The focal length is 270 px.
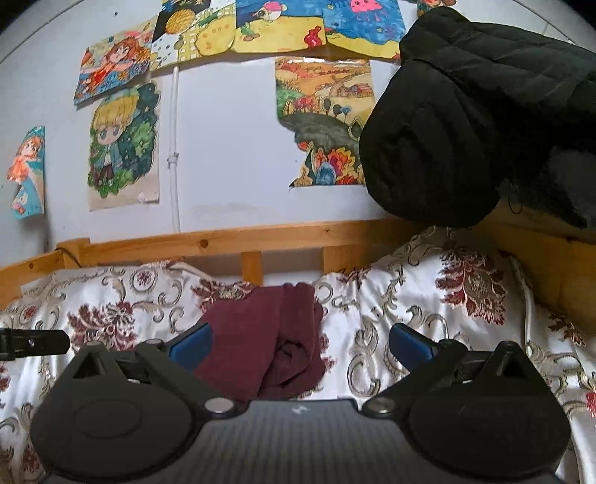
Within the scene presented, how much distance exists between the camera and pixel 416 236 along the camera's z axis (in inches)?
22.54

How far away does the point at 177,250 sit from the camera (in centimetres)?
63.2

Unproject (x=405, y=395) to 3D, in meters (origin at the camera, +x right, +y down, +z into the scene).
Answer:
(0.027, 0.036, 0.061)

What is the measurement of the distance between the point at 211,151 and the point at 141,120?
25.0 cm

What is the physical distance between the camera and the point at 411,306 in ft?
1.479

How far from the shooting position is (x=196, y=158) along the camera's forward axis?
66.1 cm

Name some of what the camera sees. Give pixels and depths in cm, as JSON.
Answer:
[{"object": "black padded jacket", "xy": [466, 123], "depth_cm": 31.0}]

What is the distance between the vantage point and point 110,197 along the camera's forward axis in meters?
0.654

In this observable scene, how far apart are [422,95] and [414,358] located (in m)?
0.402

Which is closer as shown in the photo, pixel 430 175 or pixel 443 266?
pixel 430 175

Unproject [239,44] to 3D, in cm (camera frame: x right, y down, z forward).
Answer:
(-17.1, -59.9, 59.0)

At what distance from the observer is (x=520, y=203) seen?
1.253ft

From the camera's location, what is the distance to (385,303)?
0.480 m

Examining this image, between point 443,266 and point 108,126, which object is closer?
point 443,266

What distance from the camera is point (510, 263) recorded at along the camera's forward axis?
0.443 m

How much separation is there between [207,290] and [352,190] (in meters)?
0.442

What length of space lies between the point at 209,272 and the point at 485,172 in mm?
626
